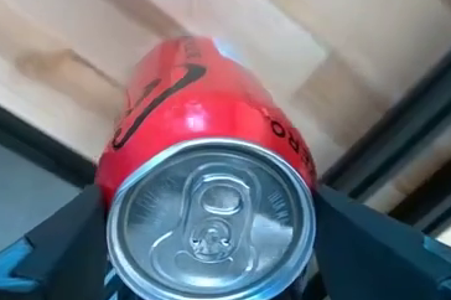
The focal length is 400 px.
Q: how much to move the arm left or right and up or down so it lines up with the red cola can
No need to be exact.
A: 4 mm to the left and 13 mm up, roughly.
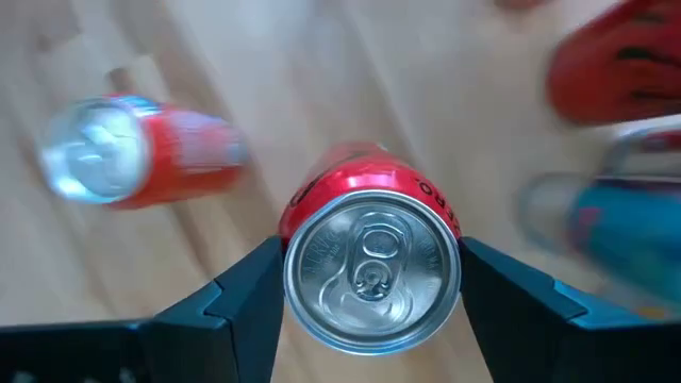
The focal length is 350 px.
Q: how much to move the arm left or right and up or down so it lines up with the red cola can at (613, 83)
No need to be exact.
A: 126 mm to the right and 47 mm up, roughly.
